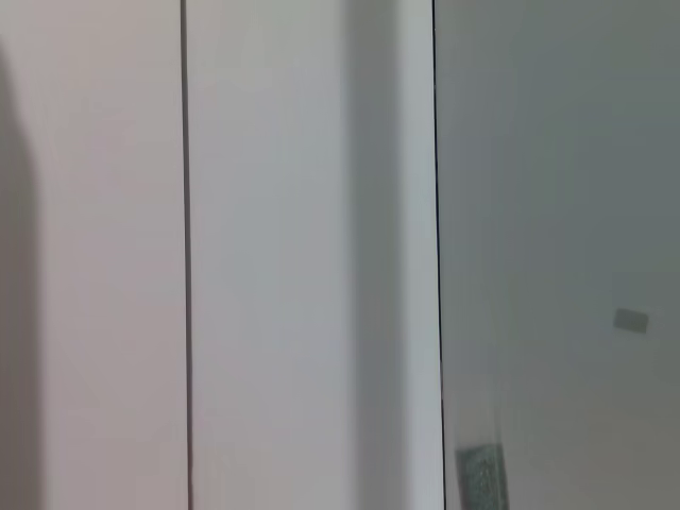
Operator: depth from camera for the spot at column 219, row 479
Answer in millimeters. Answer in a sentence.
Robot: The distance between the lens and the spot at column 219, row 479 is 415 millimeters.
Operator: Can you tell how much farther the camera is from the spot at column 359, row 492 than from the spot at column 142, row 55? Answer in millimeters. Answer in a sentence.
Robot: Along the optical axis, the spot at column 359, row 492 is offset behind the spot at column 142, row 55 by 202 millimeters.
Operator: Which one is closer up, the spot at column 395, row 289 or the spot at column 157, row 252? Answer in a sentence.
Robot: When the spot at column 395, row 289 and the spot at column 157, row 252 are compared by distance to the camera, the closer is the spot at column 157, row 252.
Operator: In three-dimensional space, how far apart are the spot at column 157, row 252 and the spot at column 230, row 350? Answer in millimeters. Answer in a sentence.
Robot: The distance separating the spot at column 157, row 252 and the spot at column 230, row 350 is roughly 88 millimeters.
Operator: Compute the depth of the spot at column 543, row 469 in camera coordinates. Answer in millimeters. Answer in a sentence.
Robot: From the lens, the spot at column 543, row 469 is about 685 millimeters away.
